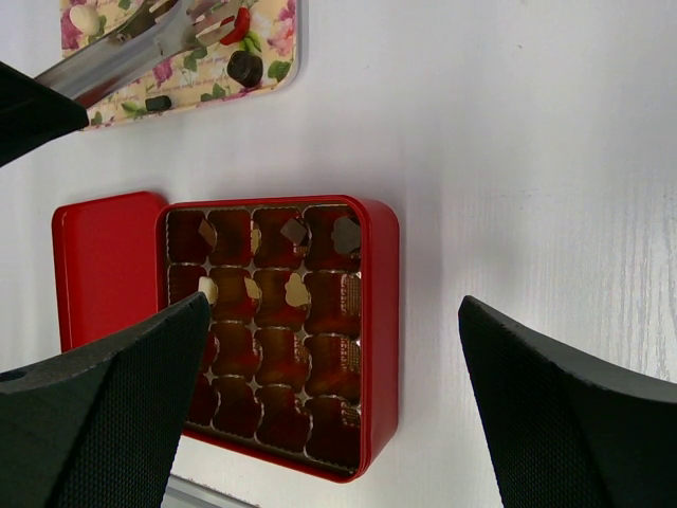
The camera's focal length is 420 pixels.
The brown insert at pixel (286, 365) - right of the hand or not?
No
which way to nudge the arm for the red box at pixel (116, 259), left or right
Left
Should the hand be moved left or right to match up with the flowered tray at pixel (194, 79)?
Left
How far away from the fingertips is the red lid at pixel (104, 237), in mm?
393 mm
What's the z-distance of the red box at pixel (116, 259) from the camera, in mm?
440 mm
